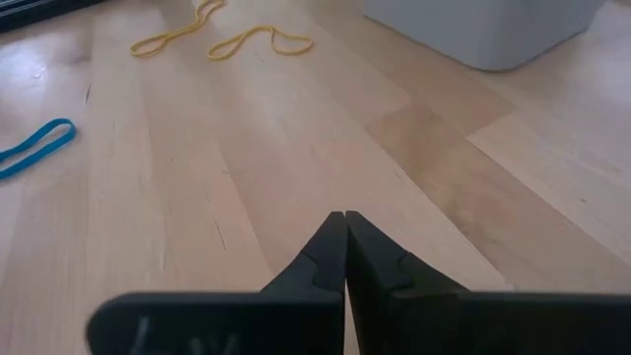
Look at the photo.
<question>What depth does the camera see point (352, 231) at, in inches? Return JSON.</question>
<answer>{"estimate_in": 3.4}</answer>
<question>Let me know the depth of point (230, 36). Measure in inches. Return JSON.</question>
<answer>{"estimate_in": 13.8}</answer>
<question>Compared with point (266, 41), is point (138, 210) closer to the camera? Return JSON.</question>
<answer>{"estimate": true}</answer>
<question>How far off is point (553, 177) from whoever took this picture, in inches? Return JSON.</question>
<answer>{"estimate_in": 6.8}</answer>
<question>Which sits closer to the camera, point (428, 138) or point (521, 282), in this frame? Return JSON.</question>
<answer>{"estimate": "point (521, 282)"}</answer>
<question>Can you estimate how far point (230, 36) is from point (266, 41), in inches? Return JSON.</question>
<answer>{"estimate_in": 2.0}</answer>
